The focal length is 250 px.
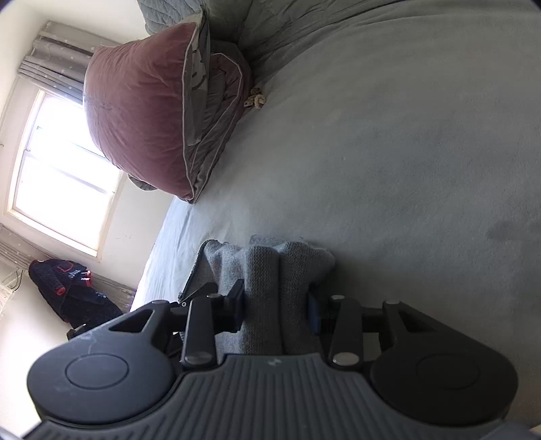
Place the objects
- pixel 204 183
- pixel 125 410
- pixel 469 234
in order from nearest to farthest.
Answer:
pixel 125 410
pixel 469 234
pixel 204 183

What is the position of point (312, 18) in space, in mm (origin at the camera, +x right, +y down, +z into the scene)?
(66, -351, 318)

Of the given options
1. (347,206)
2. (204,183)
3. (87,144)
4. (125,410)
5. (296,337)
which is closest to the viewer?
(125,410)

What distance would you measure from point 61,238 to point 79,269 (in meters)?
0.43

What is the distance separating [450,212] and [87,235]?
3.00 metres

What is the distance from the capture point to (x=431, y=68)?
129mm

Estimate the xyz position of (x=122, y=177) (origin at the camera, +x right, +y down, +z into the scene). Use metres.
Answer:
(-1.460, -0.454, 2.082)

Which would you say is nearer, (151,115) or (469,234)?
(469,234)

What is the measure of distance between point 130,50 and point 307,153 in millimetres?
503

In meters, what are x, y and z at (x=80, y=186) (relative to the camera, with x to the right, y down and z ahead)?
(-2.010, -0.398, 2.025)

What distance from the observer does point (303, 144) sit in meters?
0.26

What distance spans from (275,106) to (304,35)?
0.16m

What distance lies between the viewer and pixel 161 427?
3.3 centimetres

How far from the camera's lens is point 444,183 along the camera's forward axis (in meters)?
0.11

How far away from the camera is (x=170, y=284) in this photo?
0.60m

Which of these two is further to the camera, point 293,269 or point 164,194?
point 164,194

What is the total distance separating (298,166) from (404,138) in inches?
4.90

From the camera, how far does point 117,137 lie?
497 millimetres

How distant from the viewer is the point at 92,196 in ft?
6.95

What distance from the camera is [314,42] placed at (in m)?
0.33

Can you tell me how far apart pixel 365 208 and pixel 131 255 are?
2.72m

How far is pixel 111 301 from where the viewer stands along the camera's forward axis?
2106mm

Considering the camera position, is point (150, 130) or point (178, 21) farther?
point (178, 21)
